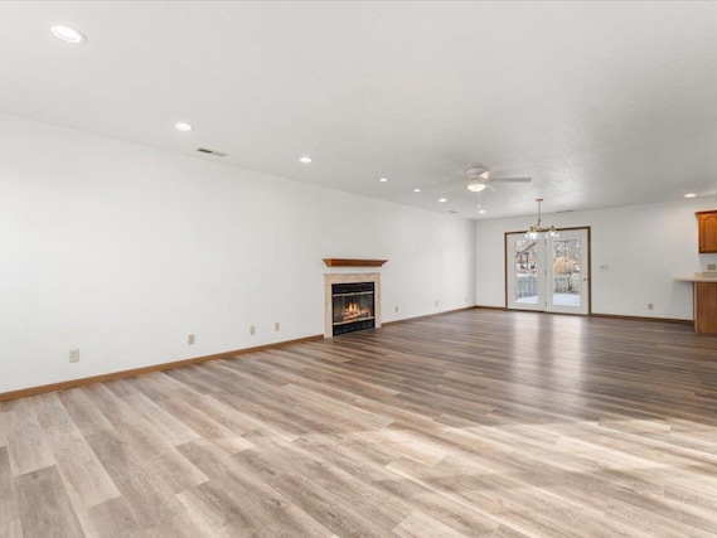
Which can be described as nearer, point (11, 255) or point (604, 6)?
point (604, 6)

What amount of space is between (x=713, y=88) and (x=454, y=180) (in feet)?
10.4

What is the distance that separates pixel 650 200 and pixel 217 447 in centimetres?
929

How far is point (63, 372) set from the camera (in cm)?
342

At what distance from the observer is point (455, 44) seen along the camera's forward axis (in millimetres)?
2266

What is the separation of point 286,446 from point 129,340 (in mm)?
2625

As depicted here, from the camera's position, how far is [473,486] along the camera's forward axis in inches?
77.8

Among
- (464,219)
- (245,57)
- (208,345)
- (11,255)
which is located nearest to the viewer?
(245,57)

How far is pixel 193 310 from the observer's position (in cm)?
442

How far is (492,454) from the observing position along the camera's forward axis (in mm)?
2322

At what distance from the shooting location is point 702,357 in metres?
4.79

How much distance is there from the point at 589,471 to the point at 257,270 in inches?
170

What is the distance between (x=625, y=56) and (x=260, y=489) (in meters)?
3.52

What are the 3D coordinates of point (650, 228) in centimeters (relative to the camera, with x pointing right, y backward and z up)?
(643, -808, 89)

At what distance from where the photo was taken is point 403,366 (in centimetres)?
437

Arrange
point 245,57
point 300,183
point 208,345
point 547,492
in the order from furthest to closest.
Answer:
point 300,183
point 208,345
point 245,57
point 547,492

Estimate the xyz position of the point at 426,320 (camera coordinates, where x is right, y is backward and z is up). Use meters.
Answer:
(1.54, -8.12, -1.19)

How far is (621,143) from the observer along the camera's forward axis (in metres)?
4.07

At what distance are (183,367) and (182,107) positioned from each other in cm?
298

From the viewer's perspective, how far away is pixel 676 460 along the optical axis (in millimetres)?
2275

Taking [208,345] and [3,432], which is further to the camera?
[208,345]

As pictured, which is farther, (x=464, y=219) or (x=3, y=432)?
(x=464, y=219)

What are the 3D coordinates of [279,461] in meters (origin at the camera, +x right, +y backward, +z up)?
(-0.51, -2.19, -1.22)
